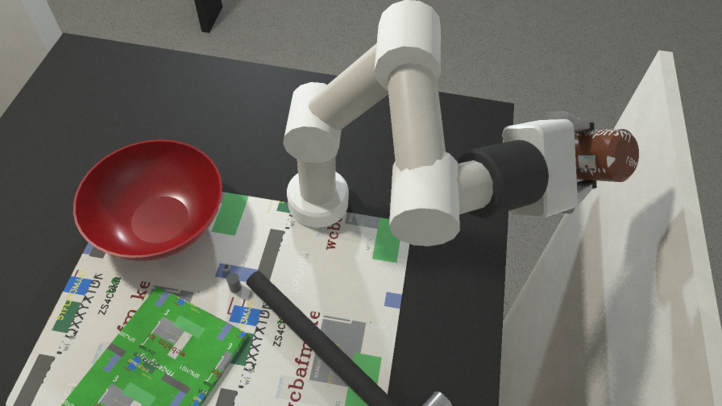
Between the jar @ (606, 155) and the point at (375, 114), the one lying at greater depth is the point at (375, 114).
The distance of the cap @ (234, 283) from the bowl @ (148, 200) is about 21 centimetres.
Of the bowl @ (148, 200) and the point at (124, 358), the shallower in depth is the point at (124, 358).
